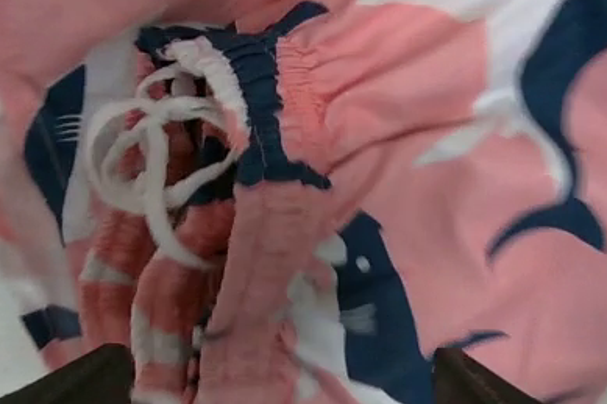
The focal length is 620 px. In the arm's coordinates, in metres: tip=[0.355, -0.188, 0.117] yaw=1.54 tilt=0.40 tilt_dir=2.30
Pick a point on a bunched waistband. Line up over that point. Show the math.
Bunched waistband: at (281, 83)
Where the gripper would land: (248, 286)
Gap right in the image ≈ 0.014 m
Gap up in the image ≈ 0.053 m
Image right, in the arm's axes = (cos(yaw), sin(yaw)) = (cos(1.54), sin(1.54)) = (0.031, 1.000)
Image up, in the arm's axes = (-sin(yaw), cos(yaw)) = (-1.000, 0.031)
Move = gap right × image right + gap up × image up = 0.014 × (0.031, 1.000) + 0.053 × (-1.000, 0.031) = (-0.053, 0.016) m
Goal = tip + move = (0.355, -0.188) + (-0.053, 0.016) = (0.302, -0.172) m
Distance to move = √((-0.053)² + 0.016²) = 0.055 m
Lined up to begin with (within 0.02 m)? 0.055 ≥ 0.02, so no
